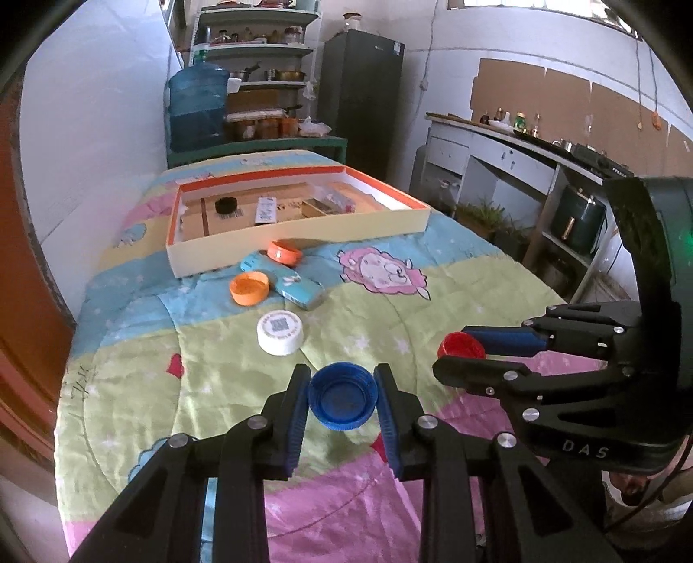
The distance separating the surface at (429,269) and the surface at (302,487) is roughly 22 centimeters.
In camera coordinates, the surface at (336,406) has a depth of 12 centimeters.
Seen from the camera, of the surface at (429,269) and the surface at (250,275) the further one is the surface at (429,269).
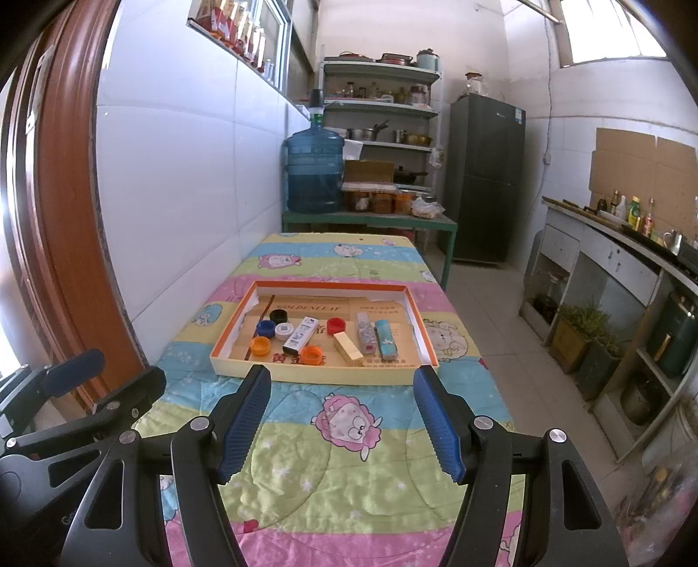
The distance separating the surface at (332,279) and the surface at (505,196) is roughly 206 centimeters.
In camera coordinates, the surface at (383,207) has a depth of 121 centimeters.
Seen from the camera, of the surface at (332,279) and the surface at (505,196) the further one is the surface at (505,196).
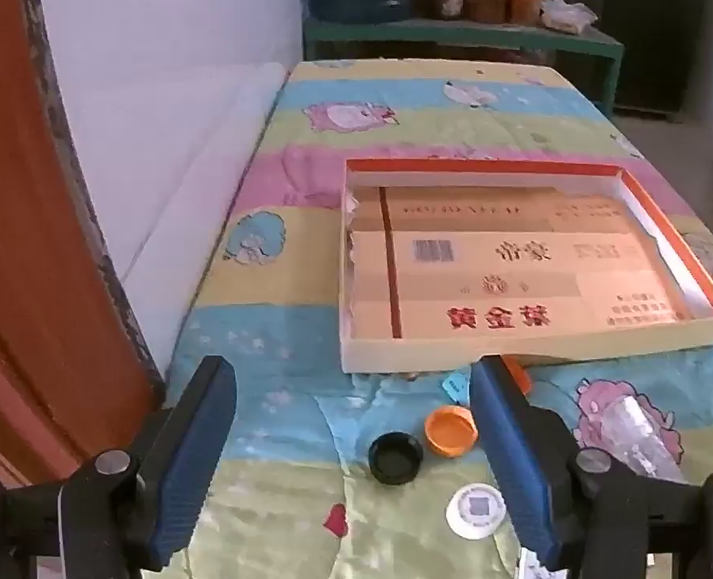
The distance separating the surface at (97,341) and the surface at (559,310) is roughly 31 centimeters.
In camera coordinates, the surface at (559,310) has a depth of 35 centimeters.
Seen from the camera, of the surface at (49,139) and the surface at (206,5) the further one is the surface at (206,5).
